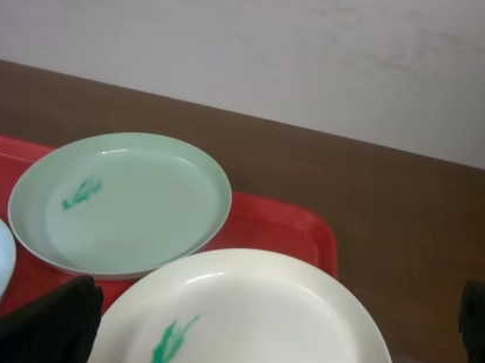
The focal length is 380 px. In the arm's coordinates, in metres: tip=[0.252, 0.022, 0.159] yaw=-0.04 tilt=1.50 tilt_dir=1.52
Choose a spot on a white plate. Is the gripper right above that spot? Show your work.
White plate: at (247, 305)
Going straight down, the gripper lands: below the picture
Gap right in the picture ≈ 0.007 m
Gap up in the picture ≈ 0.130 m
Picture right, in the arm's axes = (cos(yaw), sin(yaw)) = (cos(-0.04), sin(-0.04)) = (0.999, -0.040)
Picture up, in the arm's axes = (-sin(yaw), cos(yaw)) = (0.040, 0.999)
Move = gap right × picture right + gap up × picture up = 0.007 × (0.999, -0.040) + 0.130 × (0.040, 0.999) = (0.012, 0.130) m
New position = tip + move = (0.252, 0.022) + (0.012, 0.130) = (0.264, 0.152) m
Distance to move = √(0.012² + 0.130²) = 0.131 m
Lined up (within 0.02 m)? 0.131 ≥ 0.02, so no
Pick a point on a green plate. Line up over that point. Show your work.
Green plate: at (121, 216)
Going straight down, the gripper lands: below the picture
Gap right in the picture ≈ -0.119 m
Gap up in the picture ≈ 0.214 m
Picture right, in the arm's axes = (cos(yaw), sin(yaw)) = (cos(-0.04), sin(-0.04)) = (0.999, -0.040)
Picture up, in the arm's axes = (-sin(yaw), cos(yaw)) = (0.040, 0.999)
Move = gap right × picture right + gap up × picture up = -0.119 × (0.999, -0.040) + 0.214 × (0.040, 0.999) = (-0.110, 0.219) m
New position = tip + move = (0.252, 0.022) + (-0.110, 0.219) = (0.142, 0.241) m
Distance to move = √((-0.110)² + 0.219²) = 0.245 m
Already lined up (within 0.02 m)? 0.245 ≥ 0.02, so no
